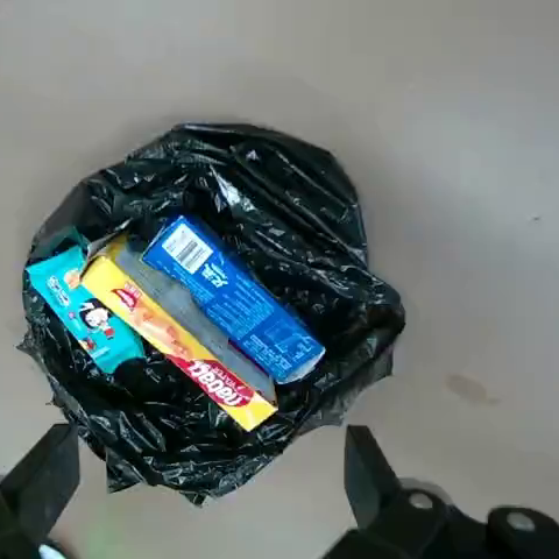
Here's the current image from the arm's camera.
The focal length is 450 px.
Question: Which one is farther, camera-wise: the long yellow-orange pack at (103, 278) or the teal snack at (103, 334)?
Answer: teal snack

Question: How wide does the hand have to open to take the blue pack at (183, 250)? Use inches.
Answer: 2.0

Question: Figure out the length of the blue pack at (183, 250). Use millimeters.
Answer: 184

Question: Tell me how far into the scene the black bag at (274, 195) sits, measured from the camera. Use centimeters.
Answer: 37.0

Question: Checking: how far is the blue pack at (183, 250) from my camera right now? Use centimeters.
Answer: 36.5

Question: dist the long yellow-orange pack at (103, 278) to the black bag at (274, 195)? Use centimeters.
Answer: 15.1

